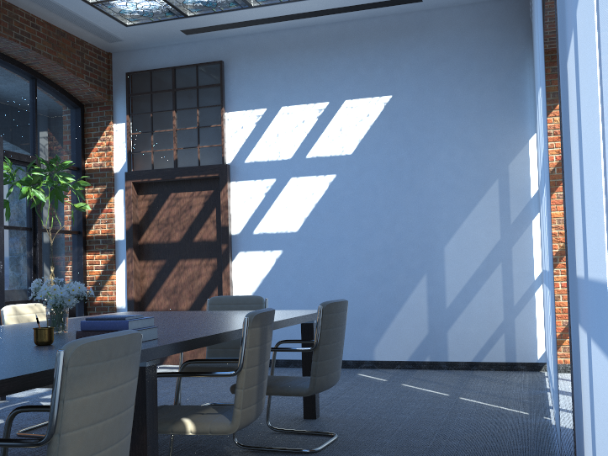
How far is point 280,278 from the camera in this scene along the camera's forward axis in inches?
346

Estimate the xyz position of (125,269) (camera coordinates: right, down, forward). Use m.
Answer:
(-2.26, 0.53, 9.37)

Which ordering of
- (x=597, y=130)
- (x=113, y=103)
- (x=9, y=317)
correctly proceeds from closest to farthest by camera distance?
(x=597, y=130) < (x=9, y=317) < (x=113, y=103)

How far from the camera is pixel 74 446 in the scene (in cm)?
216

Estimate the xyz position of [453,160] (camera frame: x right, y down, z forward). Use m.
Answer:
(1.64, -0.74, 8.28)

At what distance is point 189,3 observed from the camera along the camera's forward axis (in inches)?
315

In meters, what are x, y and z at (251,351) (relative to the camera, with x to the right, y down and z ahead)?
(-0.25, 0.59, 3.53)

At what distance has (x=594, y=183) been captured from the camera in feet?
4.65

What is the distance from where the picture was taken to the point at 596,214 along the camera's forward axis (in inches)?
55.3

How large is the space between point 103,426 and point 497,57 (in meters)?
6.95

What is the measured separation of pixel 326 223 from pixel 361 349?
4.91ft

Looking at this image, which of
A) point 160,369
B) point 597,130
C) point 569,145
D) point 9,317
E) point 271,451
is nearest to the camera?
point 597,130

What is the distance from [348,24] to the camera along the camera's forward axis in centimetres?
870

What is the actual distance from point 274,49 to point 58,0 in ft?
8.32

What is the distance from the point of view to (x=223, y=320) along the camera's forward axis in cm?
468

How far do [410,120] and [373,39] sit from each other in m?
1.05

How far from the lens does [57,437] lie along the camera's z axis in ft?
6.88

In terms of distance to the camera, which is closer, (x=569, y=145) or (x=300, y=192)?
(x=569, y=145)

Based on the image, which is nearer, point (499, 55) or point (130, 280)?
point (499, 55)

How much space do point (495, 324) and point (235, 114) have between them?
3.88 metres

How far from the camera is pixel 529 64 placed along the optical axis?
319 inches

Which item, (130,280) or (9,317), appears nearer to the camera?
(9,317)

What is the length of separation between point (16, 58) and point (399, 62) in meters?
4.32
